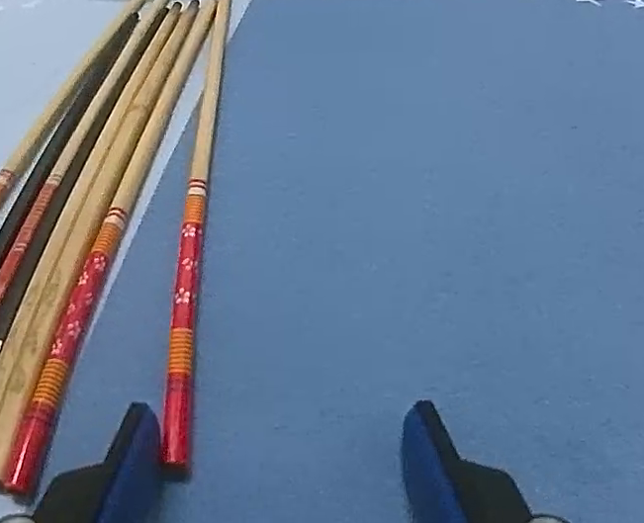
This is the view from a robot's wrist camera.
How far away from the viewer does the darker blue mat near (528,216) sit? 6.6in.
Is point (500,114) or is point (32,36) the farther one from the camera? Point (32,36).
Find the depth of point (596,346). 5.4in.
Is point (590,234) less than 10in away from where the picture was taken? Yep.
Calculate the distance from point (32,36) to the darker blue mat near (528,216). 10.3in.
please estimate depth for point (107,283) 6.3in.
